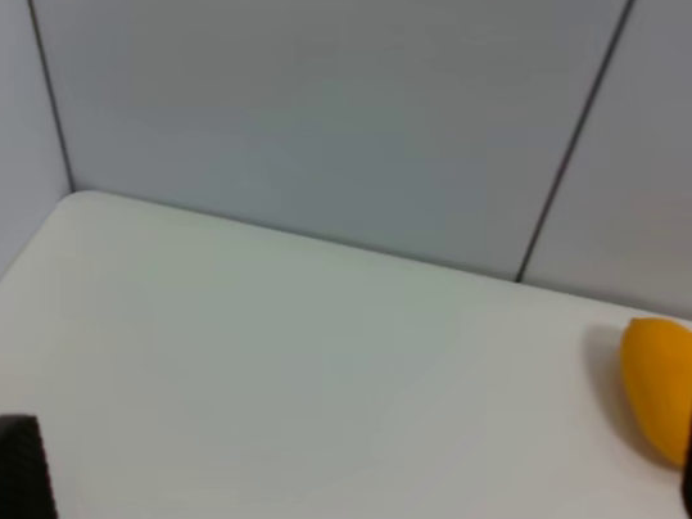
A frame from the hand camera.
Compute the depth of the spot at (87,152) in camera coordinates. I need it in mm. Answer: 651
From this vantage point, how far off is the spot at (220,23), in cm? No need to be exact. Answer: 54
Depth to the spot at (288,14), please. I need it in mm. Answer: 521
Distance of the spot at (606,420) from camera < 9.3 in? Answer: no
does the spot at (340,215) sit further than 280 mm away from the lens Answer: yes
